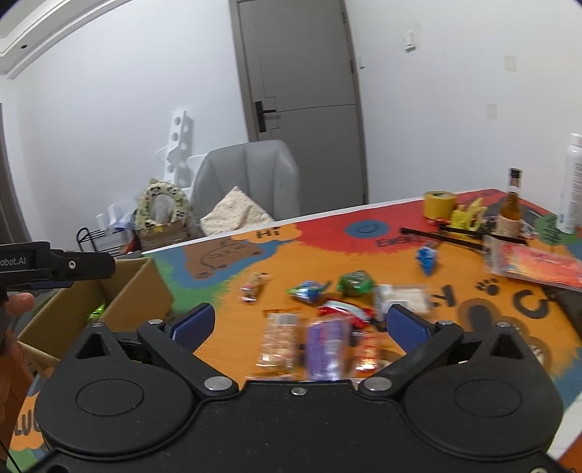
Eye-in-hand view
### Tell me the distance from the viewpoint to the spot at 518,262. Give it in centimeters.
It's 33.0 cm away.

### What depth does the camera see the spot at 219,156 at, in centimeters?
Roughly 115.8 cm from the viewpoint.

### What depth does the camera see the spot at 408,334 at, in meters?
Depth: 0.104 m.

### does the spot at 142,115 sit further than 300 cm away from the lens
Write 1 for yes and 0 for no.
0

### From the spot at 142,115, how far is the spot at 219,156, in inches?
Somewhere around 44.2 in.

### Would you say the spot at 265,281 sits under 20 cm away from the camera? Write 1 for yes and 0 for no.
0

